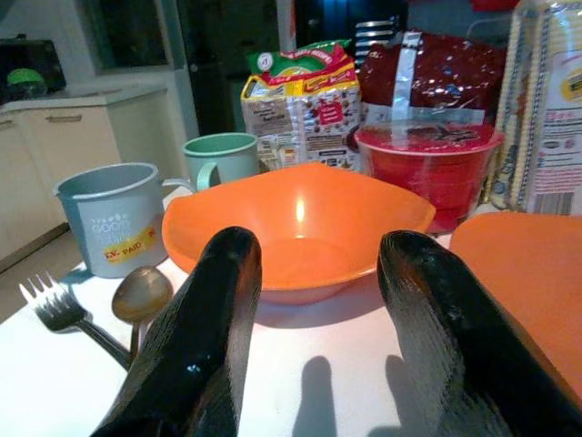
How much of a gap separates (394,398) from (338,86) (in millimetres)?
316

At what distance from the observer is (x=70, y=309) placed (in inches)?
10.46

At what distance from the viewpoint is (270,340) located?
0.23m

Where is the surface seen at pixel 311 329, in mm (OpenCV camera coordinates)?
(13, 74, 235)

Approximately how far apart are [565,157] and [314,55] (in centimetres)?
31.0

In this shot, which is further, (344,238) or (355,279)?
(344,238)

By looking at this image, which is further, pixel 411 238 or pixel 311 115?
pixel 311 115

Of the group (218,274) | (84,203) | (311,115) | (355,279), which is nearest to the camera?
(218,274)

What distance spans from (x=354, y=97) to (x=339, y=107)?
0.062 ft

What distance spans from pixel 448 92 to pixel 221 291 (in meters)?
0.37

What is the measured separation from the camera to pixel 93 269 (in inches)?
11.83

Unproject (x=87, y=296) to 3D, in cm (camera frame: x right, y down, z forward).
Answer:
(-15.6, 6.5, 28.2)

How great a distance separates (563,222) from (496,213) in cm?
4.9

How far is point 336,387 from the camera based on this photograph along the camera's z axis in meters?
0.20

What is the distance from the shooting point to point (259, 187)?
0.34m

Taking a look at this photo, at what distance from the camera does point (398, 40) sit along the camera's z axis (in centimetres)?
39.1

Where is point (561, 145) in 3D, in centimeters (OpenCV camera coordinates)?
(21.3, -5.2, 28.8)

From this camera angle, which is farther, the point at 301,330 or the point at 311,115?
the point at 311,115

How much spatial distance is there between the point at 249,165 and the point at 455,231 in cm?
19.8

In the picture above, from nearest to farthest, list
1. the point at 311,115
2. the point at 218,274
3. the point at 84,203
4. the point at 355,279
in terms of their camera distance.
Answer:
the point at 218,274 → the point at 355,279 → the point at 84,203 → the point at 311,115

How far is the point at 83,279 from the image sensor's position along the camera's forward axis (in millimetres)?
301

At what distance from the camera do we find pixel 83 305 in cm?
27.3

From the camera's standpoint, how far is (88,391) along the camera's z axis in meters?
0.21
